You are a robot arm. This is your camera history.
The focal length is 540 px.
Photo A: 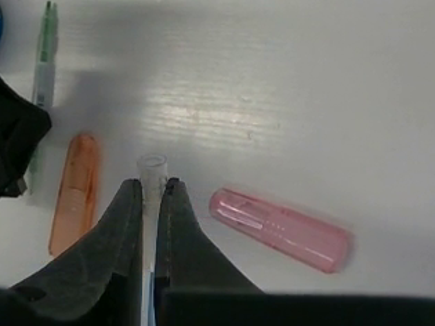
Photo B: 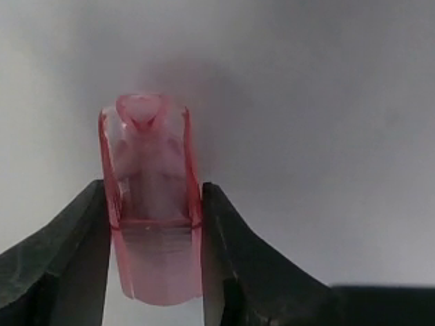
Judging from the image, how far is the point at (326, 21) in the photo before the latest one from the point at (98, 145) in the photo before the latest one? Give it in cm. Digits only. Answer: 16.9
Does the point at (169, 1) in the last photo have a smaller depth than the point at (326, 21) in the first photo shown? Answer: yes
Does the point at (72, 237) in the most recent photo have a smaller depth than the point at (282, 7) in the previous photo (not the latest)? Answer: yes
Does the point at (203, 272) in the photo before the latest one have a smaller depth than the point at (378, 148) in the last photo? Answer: yes
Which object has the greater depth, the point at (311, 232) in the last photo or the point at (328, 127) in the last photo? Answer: point at (311, 232) in the last photo
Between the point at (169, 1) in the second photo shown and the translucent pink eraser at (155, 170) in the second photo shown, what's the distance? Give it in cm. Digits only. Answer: 4.2
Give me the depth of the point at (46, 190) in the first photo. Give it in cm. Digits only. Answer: 37.3
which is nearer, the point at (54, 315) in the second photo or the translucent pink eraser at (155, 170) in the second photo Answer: point at (54, 315) in the second photo
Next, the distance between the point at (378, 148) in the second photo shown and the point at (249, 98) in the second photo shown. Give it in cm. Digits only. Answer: 3.9
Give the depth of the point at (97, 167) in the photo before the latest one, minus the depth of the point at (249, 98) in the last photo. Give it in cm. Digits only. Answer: 22.6
